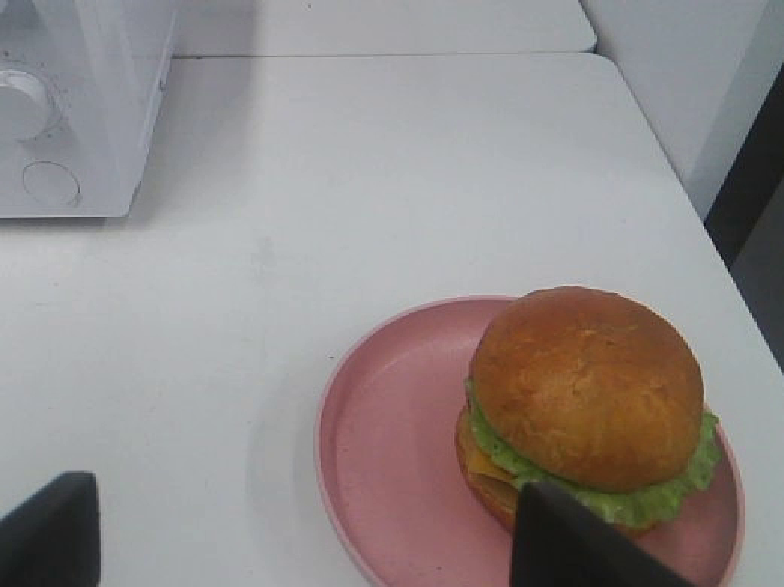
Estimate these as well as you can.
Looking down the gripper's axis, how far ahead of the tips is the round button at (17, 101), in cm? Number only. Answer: 35.1
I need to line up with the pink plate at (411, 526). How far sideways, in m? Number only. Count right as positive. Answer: 0.053
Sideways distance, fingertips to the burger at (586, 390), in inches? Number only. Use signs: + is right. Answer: 4.7
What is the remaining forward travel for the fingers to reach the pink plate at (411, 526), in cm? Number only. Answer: 21.2
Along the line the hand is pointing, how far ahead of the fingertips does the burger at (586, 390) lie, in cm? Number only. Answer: 18.7
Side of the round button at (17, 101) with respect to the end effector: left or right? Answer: left
